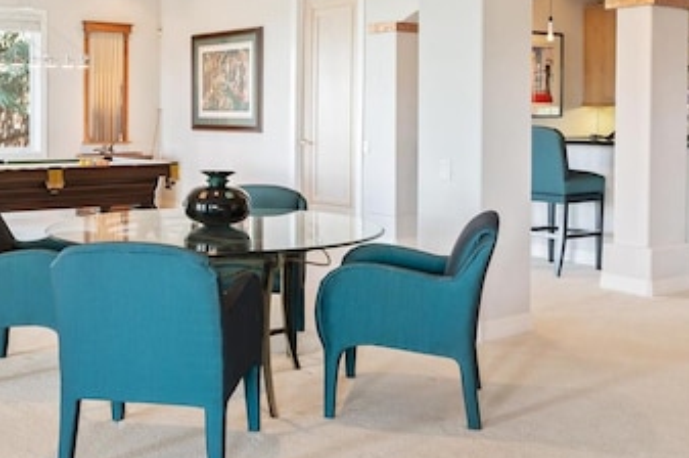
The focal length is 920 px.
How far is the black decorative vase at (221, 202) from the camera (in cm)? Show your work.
Opposite edges: (184, 203), (249, 203)
Physical size: about 28.9 cm
Size in the image = 249 - 184 = 65 px
Depth = focal length * physical size / size in the image = 920 * 28.9 / 65 = 409.0 cm
